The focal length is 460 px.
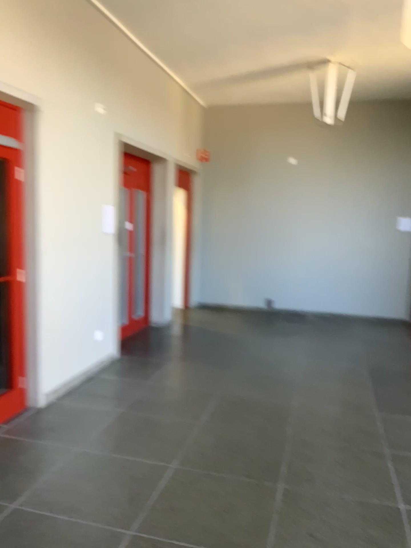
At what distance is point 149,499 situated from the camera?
8.57 feet

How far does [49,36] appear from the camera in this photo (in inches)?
142

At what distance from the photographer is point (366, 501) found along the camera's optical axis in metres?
2.68

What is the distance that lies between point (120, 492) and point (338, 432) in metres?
1.73

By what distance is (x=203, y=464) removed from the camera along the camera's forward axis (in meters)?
2.99

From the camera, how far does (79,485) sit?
2.70m

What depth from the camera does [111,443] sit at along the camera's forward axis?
3.22 m

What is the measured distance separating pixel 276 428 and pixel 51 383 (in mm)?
1904

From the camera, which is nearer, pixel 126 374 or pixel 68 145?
pixel 68 145

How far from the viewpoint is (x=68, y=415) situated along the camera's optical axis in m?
3.63

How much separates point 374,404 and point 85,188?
129 inches

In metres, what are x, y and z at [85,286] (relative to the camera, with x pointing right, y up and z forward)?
(-1.15, -0.18, 4.44)

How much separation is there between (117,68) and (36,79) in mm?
1476

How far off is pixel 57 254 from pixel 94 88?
65.0 inches

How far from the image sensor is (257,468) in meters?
2.96

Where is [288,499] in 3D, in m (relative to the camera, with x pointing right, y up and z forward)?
(0.49, -1.34, 2.67)

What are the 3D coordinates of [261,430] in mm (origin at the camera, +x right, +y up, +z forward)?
(430, -1233, 3506)

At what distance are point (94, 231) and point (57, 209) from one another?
0.71m

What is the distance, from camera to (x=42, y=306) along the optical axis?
3742 millimetres
